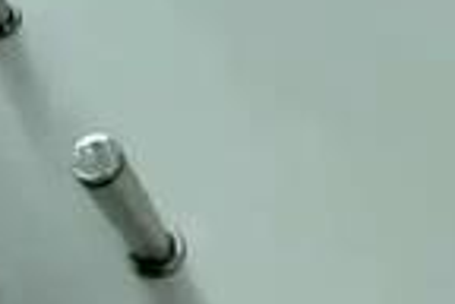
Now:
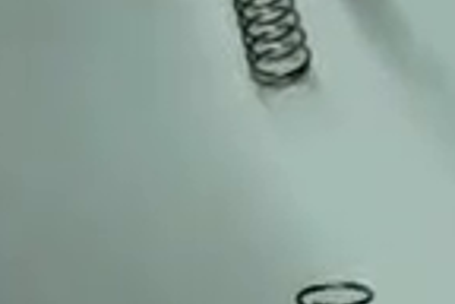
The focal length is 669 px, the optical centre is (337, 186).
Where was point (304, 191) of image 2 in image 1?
out of view
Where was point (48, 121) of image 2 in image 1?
out of view
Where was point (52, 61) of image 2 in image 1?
out of view
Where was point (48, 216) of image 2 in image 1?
out of view
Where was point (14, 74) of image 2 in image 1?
out of view
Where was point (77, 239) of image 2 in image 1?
out of view
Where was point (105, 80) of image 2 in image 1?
out of view
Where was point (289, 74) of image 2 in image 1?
out of view
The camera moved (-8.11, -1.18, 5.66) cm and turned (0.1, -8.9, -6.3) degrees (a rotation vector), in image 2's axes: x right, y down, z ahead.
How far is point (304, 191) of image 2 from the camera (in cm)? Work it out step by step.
Match in image 1: out of view, so can't triangulate
Depth: about 15.3 cm
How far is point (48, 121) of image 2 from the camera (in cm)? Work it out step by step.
Match in image 1: out of view, so can't triangulate
Depth: about 16.8 cm
